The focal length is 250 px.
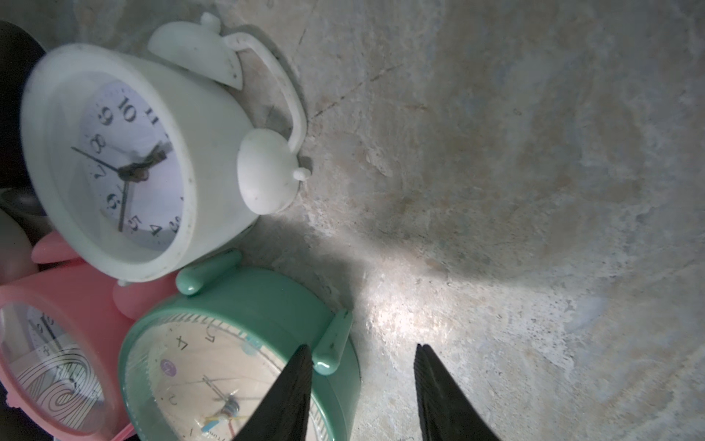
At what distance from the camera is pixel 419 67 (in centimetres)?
10.2

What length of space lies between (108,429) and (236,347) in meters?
0.111

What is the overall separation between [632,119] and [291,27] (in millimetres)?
140

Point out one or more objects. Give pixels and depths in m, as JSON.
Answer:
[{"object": "white twin-bell clock", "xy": [125, 153], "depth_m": 0.106}]

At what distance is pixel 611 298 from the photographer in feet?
0.353

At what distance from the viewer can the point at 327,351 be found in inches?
3.98

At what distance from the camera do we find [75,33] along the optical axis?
13.4 centimetres

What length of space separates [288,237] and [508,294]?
11.3 centimetres

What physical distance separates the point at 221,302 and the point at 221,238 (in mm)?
27

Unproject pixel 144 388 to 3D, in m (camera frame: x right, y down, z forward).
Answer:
(-0.122, 0.090, 0.140)

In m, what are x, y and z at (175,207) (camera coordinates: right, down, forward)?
(-0.077, -0.004, 0.104)

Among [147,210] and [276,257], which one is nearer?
[147,210]

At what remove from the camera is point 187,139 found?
89 millimetres

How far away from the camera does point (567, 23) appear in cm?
8.9

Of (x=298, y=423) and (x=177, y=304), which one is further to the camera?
(x=177, y=304)

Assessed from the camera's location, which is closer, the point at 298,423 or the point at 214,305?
the point at 298,423

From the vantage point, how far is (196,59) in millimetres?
99

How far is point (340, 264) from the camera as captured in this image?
0.435ft
